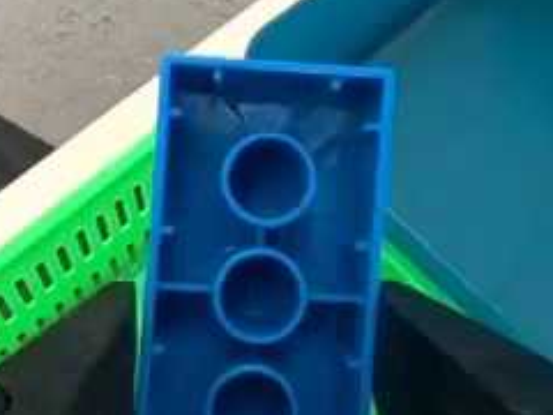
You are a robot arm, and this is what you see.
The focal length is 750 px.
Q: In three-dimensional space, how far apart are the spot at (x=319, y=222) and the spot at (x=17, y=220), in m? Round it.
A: approx. 0.16 m
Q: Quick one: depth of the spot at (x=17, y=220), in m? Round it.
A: approx. 0.24 m
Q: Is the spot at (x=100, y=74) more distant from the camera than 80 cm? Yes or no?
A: yes
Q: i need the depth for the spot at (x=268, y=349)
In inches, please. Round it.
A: approx. 4 in
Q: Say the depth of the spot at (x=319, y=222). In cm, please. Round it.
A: approx. 11 cm
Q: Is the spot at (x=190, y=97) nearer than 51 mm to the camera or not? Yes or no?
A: no
